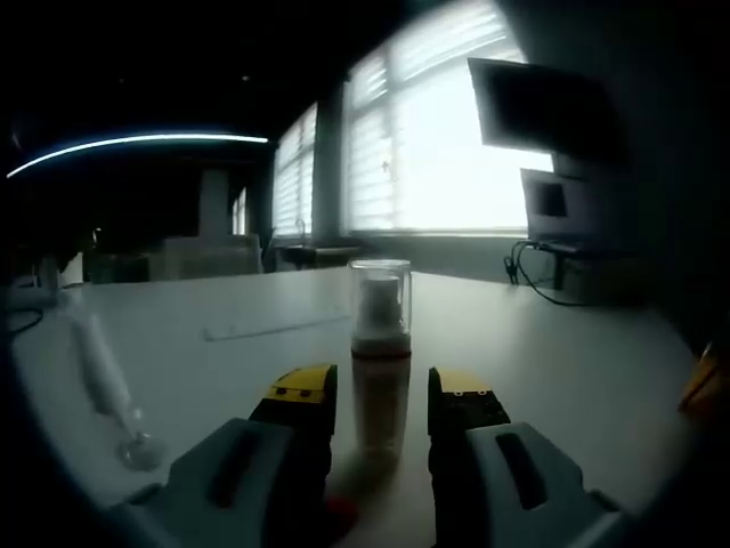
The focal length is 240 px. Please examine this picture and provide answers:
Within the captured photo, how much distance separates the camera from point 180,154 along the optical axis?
292.3 cm

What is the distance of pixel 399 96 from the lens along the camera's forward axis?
5.092ft

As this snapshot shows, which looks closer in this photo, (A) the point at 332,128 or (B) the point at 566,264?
(B) the point at 566,264

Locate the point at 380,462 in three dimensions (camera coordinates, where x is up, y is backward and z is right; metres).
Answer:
(-0.119, -0.111, 0.005)

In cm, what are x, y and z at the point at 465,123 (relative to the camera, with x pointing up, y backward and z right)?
(83.4, -117.3, 55.4)

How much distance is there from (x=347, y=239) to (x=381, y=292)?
2049 millimetres

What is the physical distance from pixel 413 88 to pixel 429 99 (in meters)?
0.223

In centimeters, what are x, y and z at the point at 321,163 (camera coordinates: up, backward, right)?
(111.5, -244.9, -55.2)

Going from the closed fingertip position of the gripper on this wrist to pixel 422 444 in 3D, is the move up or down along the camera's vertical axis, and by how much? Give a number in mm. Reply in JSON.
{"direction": "down", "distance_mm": 67}

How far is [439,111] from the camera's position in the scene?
1302 millimetres

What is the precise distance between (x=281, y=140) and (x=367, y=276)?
426.6 cm

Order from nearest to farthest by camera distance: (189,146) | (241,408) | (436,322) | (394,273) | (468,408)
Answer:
1. (468,408)
2. (394,273)
3. (241,408)
4. (436,322)
5. (189,146)

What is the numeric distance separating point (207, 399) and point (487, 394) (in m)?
0.213

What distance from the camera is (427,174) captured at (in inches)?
56.90

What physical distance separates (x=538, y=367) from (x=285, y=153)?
12.876 feet

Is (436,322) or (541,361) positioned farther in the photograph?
(436,322)

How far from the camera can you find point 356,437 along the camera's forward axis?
13.5 centimetres

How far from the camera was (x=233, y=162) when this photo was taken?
3901 mm

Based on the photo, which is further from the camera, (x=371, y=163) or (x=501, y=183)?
(x=371, y=163)

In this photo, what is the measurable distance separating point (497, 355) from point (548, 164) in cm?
106.8

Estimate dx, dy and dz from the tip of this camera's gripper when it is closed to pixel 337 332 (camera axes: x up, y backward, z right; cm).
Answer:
(-4.5, -21.2, -4.7)

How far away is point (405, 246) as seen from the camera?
162.1 centimetres

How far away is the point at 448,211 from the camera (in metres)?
1.352

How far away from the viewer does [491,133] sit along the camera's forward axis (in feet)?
2.024

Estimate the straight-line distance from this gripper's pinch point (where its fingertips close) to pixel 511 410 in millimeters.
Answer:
133

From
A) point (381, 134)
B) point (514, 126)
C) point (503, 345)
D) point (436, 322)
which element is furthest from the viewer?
point (381, 134)

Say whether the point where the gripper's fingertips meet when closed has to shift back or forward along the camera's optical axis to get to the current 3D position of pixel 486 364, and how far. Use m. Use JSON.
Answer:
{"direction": "forward", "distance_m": 0.102}
